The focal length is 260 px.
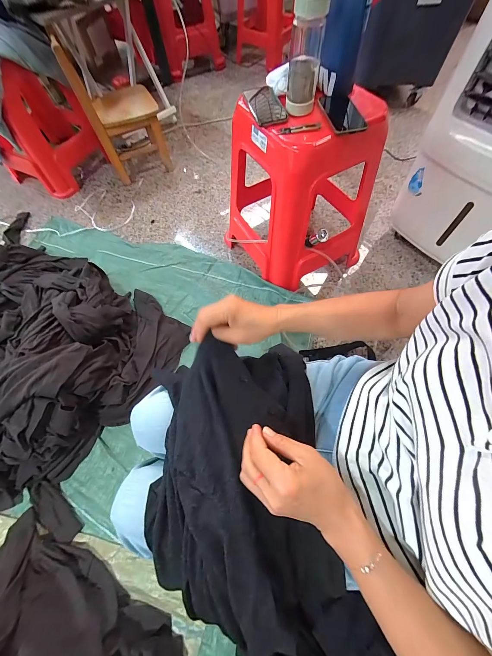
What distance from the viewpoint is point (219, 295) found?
3.238ft

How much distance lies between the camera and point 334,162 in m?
0.644

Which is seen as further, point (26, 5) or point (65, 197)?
point (65, 197)

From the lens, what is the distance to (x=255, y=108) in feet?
4.207

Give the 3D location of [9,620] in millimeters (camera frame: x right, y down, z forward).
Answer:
(-472, 584, 520)

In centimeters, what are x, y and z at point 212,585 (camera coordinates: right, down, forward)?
(-3.8, 29.4, 29.7)

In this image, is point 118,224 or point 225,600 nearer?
point 225,600

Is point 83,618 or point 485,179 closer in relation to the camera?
point 83,618

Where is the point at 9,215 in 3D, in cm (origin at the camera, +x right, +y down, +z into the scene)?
(-109.3, -52.0, 120.5)

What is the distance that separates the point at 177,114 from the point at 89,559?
1932mm

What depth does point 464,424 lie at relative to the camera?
22.8cm

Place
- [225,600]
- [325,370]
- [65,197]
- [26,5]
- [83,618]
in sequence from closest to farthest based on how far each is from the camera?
[225,600]
[325,370]
[83,618]
[26,5]
[65,197]

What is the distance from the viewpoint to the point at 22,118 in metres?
1.041

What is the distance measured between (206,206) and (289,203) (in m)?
0.595

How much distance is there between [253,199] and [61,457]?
1088mm

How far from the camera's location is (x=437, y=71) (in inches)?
65.71

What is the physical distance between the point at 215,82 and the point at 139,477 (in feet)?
7.016

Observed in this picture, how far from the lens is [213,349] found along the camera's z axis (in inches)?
14.87

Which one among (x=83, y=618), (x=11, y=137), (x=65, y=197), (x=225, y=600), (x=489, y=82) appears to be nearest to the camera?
(x=225, y=600)

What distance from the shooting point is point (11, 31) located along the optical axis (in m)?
0.881

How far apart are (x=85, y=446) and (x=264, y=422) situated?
649mm

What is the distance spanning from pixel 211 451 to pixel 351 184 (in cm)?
138.2

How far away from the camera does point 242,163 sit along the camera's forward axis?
79.3cm
